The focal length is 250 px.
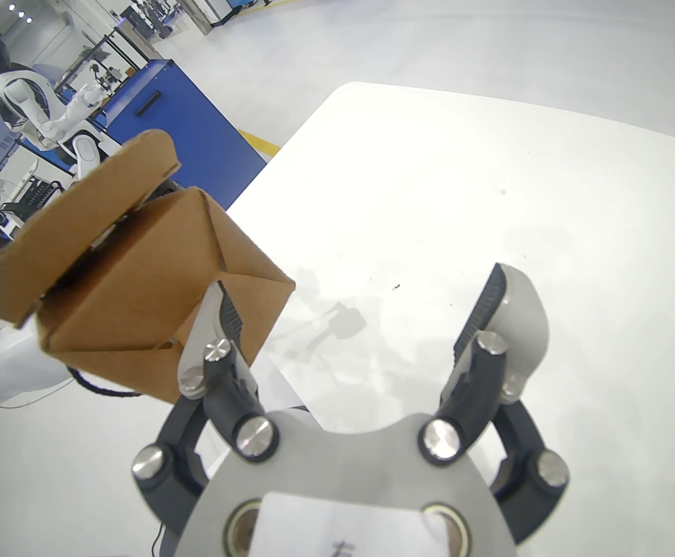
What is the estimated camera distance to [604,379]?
242mm

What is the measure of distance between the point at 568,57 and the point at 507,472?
2035 millimetres

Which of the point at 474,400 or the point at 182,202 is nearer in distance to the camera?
the point at 474,400

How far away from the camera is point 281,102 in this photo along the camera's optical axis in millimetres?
2259

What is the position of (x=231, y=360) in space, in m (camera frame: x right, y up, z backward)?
(-0.037, -0.031, -0.081)

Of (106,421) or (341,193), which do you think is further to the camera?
(106,421)

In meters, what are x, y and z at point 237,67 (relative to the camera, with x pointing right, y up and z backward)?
(-1.434, 2.611, -3.184)

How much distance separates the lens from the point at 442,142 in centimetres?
45.1

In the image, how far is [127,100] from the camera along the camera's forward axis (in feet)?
3.239

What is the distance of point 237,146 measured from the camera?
1.282m

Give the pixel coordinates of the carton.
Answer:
[133, 285]

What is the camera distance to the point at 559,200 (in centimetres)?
33.3

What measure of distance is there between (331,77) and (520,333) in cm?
260.6

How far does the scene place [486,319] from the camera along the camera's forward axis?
0.270 feet

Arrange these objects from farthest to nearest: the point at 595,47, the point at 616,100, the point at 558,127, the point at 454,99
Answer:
the point at 595,47 → the point at 616,100 → the point at 454,99 → the point at 558,127

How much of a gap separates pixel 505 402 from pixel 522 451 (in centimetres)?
1.3

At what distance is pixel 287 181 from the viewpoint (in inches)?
22.50

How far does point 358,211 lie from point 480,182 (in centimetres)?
19.7
